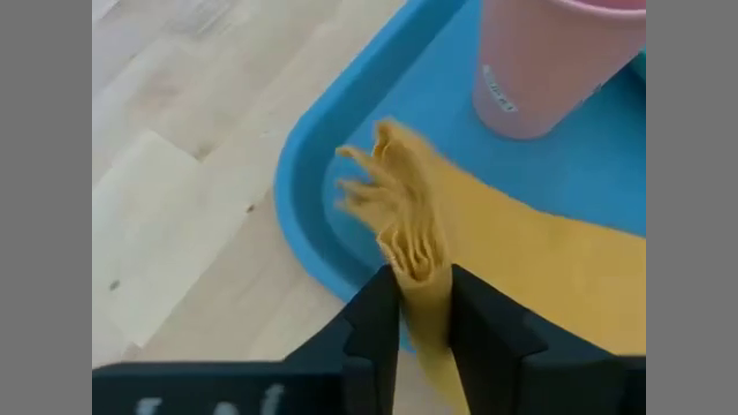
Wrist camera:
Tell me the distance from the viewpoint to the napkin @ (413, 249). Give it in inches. Approximately 3.9 inches
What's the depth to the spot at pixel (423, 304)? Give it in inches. Approximately 3.6 inches
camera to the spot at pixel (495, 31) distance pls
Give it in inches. Approximately 6.3 inches
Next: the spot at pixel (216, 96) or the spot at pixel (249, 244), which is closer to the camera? The spot at pixel (249, 244)
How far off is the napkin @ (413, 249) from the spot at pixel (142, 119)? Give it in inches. Approximately 8.8 inches
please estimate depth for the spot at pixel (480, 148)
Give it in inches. Approximately 8.8 inches
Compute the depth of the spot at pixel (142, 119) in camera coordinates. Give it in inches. Approximately 9.6 inches
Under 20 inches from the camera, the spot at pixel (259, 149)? Yes
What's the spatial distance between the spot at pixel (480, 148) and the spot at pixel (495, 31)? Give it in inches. Approximately 3.0 inches
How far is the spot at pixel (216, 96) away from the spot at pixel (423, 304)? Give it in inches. Approximately 8.4 inches
